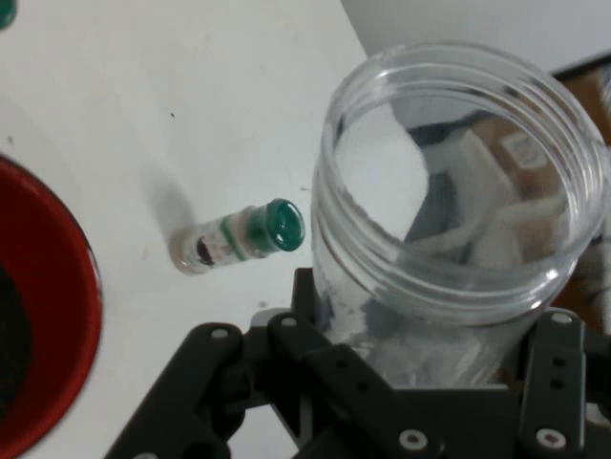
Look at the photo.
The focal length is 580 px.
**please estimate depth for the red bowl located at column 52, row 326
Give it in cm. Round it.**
Around 32 cm.

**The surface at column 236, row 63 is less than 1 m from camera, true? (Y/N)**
Y.

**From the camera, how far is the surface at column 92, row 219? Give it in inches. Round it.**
Around 16 in.

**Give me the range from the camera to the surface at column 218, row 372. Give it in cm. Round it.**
Around 13 cm.

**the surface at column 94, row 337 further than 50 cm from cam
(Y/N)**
N.

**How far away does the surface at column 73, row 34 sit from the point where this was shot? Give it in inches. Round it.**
Around 16 in.

